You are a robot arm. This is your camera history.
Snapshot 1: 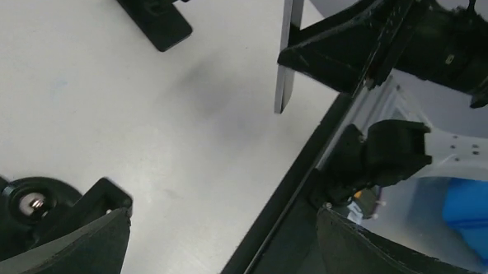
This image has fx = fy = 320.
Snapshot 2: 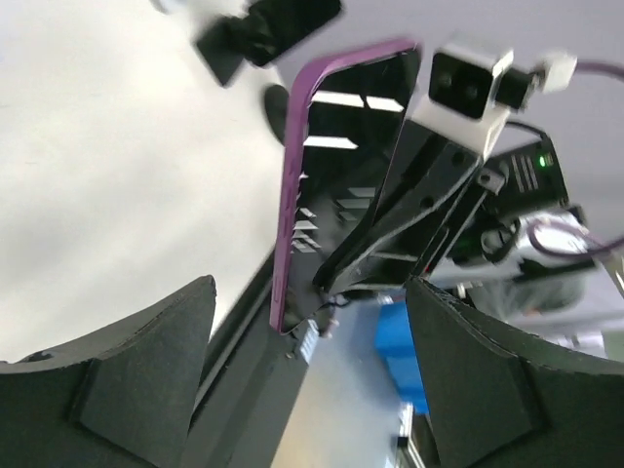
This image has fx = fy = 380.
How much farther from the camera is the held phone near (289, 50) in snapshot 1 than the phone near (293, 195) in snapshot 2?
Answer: 0.160 meters
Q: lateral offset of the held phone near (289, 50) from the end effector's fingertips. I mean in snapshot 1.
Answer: 0.062 meters to the right
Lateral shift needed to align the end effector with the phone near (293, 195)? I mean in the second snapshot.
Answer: 0.006 meters to the left
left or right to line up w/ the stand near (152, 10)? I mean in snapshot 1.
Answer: left
